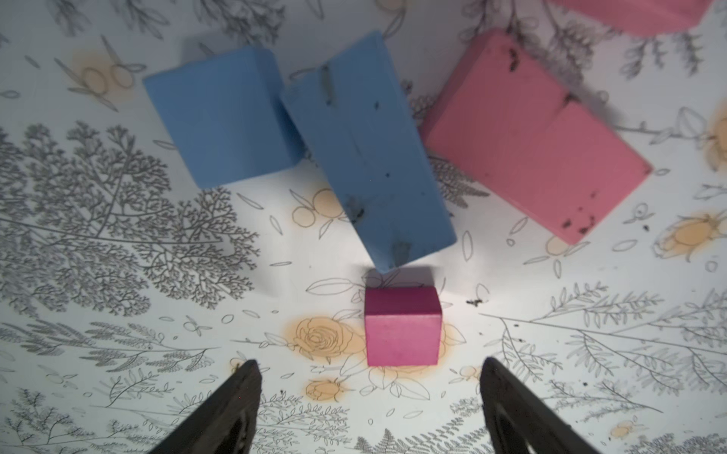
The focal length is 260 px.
the pink block at (402, 313) distance along gripper axis:
10mm
TCP vertical move in camera frame for the pink block at (402, 313):
up
the pink block at (402, 313) side relative to gripper (left/right):
right
